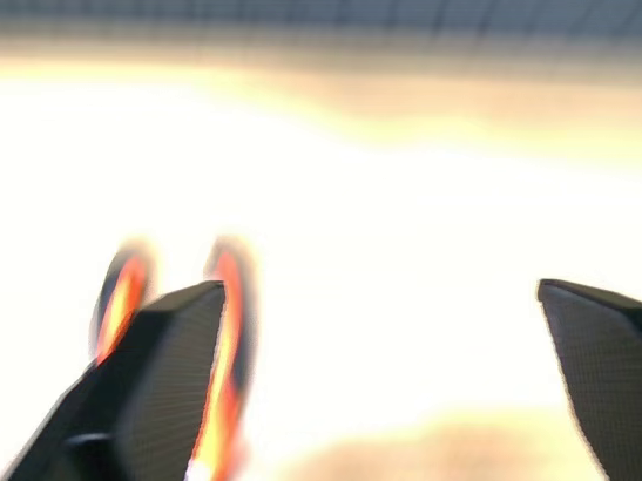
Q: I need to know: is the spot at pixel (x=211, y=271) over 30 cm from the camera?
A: no
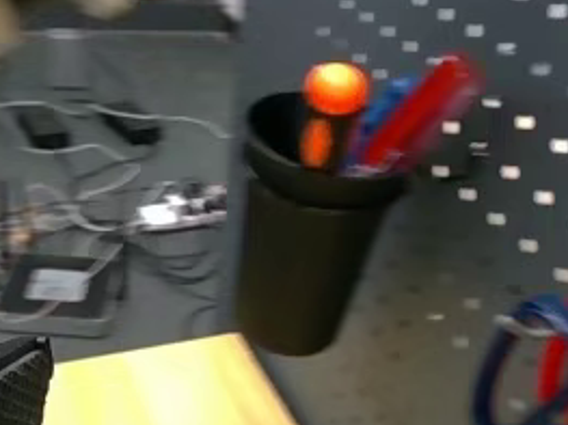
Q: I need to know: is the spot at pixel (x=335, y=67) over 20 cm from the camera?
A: yes
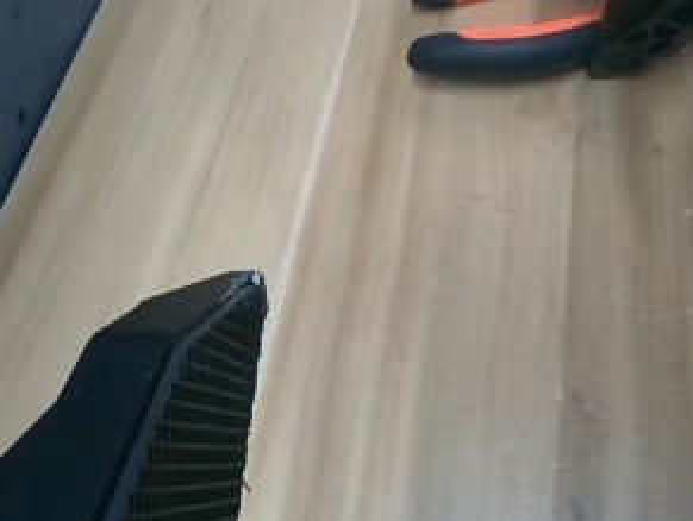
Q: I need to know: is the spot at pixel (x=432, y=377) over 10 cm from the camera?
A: yes
